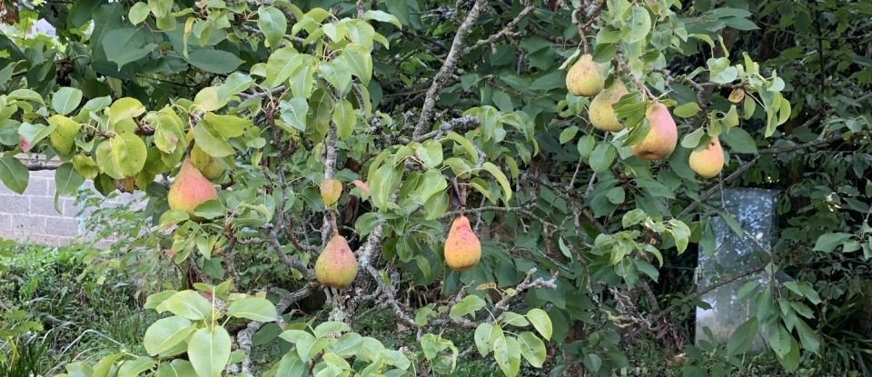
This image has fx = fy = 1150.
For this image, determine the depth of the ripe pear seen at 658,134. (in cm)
176.1 centimeters
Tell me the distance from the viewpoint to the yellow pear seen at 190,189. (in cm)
166.0 centimeters
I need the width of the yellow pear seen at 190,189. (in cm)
6.8 centimeters
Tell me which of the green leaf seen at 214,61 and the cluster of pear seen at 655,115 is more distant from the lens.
The green leaf
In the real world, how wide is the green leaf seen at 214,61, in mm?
42 millimeters
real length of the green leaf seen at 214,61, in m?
0.103 meters
